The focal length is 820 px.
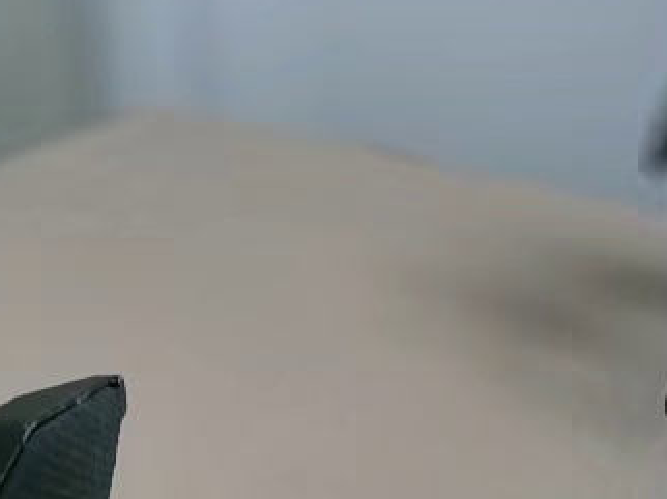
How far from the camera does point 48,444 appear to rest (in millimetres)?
75

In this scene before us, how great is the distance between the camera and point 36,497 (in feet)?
0.231

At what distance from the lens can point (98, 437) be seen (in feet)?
0.297

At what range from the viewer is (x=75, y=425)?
0.271 ft
